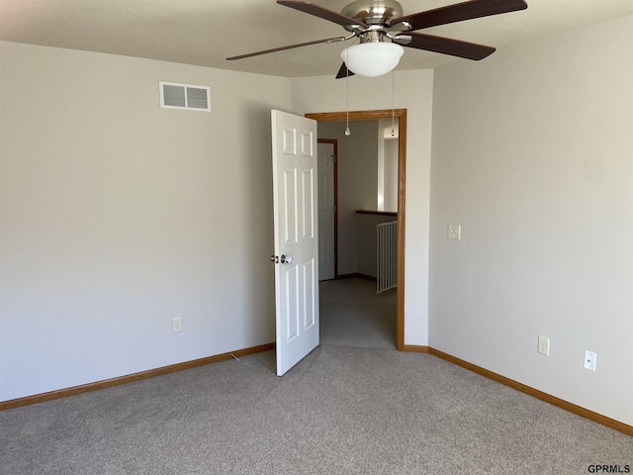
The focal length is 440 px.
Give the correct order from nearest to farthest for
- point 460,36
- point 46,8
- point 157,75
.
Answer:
1. point 46,8
2. point 460,36
3. point 157,75

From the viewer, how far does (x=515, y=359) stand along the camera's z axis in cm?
306

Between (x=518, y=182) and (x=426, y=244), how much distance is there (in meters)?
0.95

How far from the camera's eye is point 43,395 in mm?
2953

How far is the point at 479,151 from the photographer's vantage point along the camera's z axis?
3.18m

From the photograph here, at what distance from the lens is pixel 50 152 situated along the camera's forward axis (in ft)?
9.35

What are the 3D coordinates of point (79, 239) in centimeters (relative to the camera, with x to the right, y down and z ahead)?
(-160, 2, 299)

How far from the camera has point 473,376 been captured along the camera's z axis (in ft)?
10.7

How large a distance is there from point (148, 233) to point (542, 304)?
9.05 ft

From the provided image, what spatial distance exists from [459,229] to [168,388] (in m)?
2.44

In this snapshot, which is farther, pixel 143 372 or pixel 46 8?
pixel 143 372

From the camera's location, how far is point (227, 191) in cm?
354

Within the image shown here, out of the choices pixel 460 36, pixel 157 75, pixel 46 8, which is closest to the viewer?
pixel 46 8

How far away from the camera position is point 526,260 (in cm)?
294

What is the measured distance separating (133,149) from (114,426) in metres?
1.81

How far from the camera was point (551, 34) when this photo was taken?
8.65ft

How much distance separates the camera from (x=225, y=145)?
3484mm

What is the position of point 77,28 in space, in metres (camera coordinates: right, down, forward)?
(-1.32, -1.16, 2.45)

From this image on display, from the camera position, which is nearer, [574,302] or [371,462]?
[371,462]

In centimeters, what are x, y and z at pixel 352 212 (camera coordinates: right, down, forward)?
(54, -38, 660)

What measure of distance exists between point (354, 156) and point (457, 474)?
16.0ft

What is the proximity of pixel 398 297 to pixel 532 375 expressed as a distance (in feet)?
3.95

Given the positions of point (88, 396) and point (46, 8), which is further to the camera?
point (88, 396)
